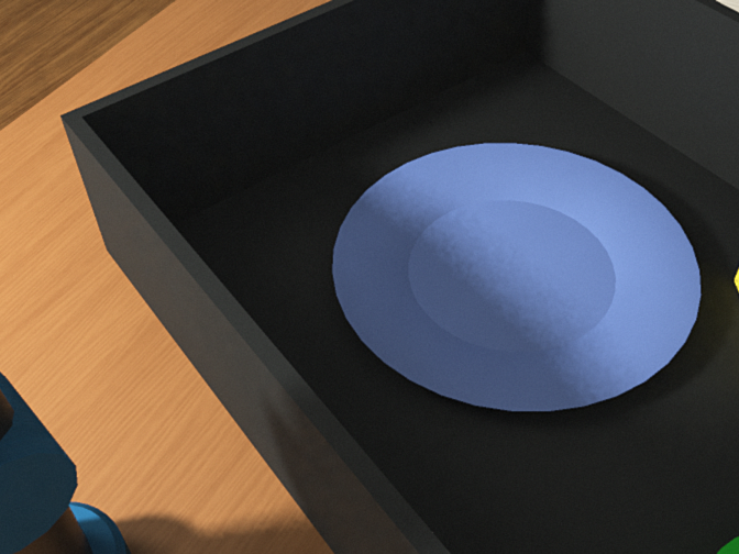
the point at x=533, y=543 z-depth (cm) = 48
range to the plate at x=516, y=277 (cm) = 60
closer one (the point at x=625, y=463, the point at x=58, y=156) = point at x=625, y=463
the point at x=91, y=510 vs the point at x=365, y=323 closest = point at x=91, y=510
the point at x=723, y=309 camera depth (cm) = 59
